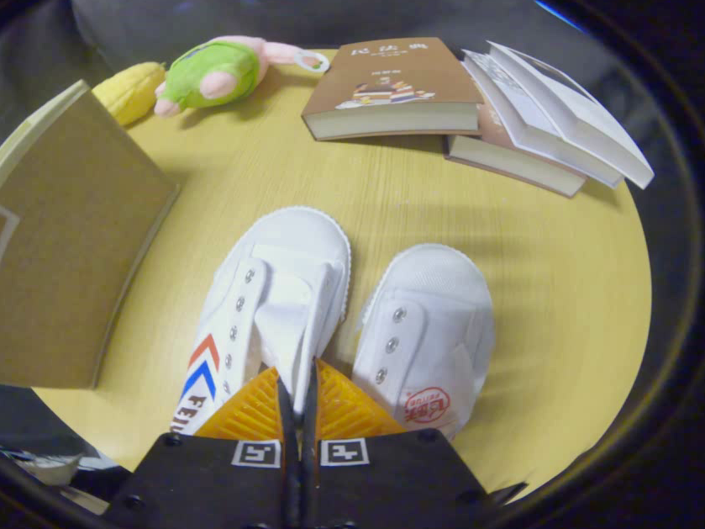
Give the depth of pixel (218, 89) relative to the camera. Report lengths in cm. Round it. Roughly 21cm
how far away is pixel (256, 309) from pixel (334, 395)
Report lengths in cm. Round it. Roughly 7cm
what is distance of the plush toy at (218, 75) to the camera
Report lengths in cm. Round it. Roughly 20cm
Need to know how much deeper pixel (132, 356) is than pixel (434, 288). Report lengths in cm. Round it. Roughly 3cm
Between pixel (132, 356) and the plush toy at (218, 75), how far is it (cm)? Round it. Roughly 34cm
Please determine how far apart pixel (418, 87) and pixel (434, 288) are. Report lengths in cm. Round it. Roughly 21cm
What's the distance to pixel (272, 411) from the camera position (cm)? Round it. Roughly 9cm
Is pixel (418, 87) nearer the camera than pixel (256, 309) is? No
